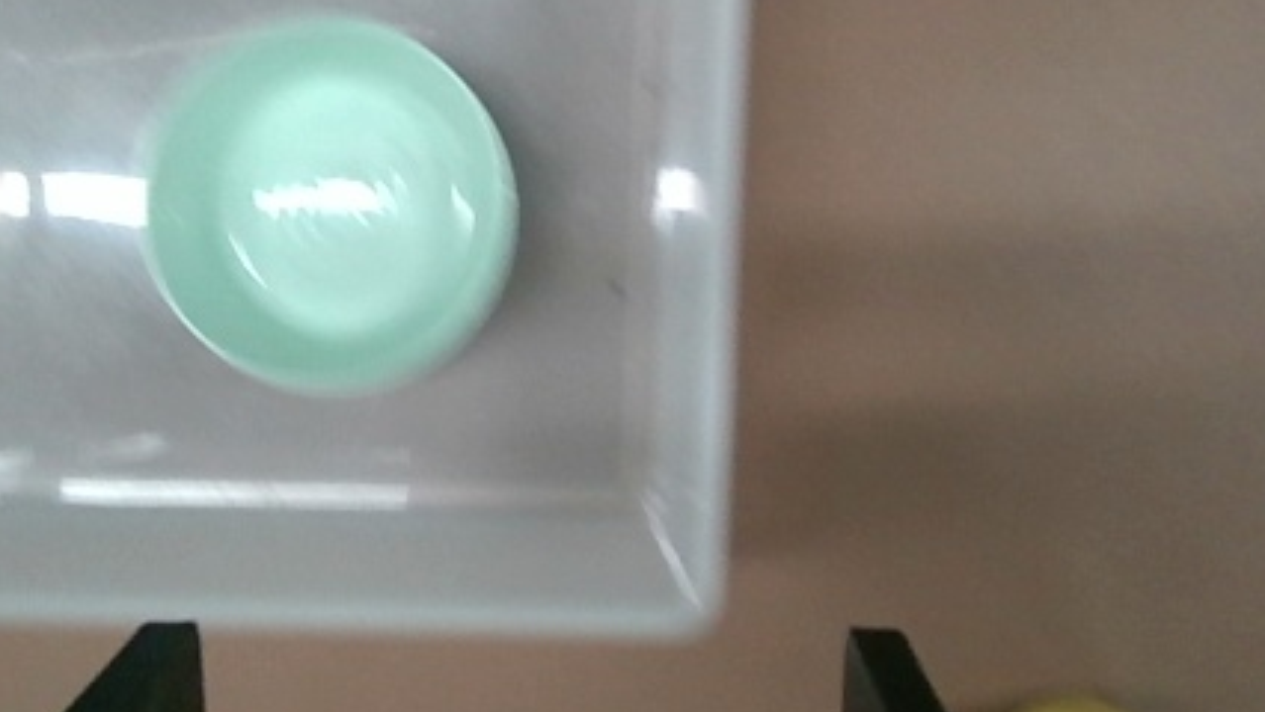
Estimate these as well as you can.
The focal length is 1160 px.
Please work out how wide the bowl is. Tell me briefly.
The real-world width of the bowl is close to 12.6 cm.
What's the depth to the tub? Tell me briefly.
Along the camera's viewing axis, the tub is 34.4 cm out.
Quick one: depth of the bowl? Tell me briefly.
Seen from the camera, the bowl lies at a depth of 41.3 cm.
